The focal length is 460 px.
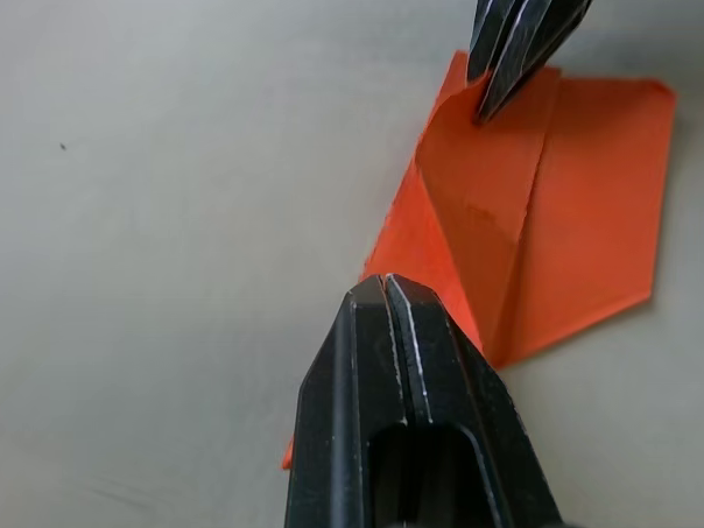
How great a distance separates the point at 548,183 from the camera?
0.415 ft

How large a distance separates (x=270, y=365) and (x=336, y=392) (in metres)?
0.047

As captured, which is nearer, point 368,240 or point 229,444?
point 229,444

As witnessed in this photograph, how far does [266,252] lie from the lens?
0.123m

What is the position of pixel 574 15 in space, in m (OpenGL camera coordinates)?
(0.060, 0.067, -0.123)

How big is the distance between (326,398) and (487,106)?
10.7 centimetres

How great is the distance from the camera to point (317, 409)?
6.2 centimetres

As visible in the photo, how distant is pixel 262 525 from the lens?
3.47 inches

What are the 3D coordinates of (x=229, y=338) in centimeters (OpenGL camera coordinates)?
(-2.9, -1.8, -11.0)

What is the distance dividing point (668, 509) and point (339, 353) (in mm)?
74

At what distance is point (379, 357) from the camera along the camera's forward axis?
6.5 centimetres

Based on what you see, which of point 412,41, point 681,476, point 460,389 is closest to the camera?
point 460,389

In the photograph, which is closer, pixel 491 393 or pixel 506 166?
pixel 491 393

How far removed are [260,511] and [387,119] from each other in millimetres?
112

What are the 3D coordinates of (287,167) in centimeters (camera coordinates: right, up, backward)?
(-1.9, 2.9, -13.7)

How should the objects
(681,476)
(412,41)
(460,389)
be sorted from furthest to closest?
(412,41)
(681,476)
(460,389)

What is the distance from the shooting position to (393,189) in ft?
0.427

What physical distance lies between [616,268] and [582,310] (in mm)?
15

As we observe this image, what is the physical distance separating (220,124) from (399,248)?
0.252 ft

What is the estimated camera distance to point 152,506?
91mm

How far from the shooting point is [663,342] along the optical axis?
104 millimetres

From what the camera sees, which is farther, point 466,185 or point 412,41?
point 412,41

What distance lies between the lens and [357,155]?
0.137m
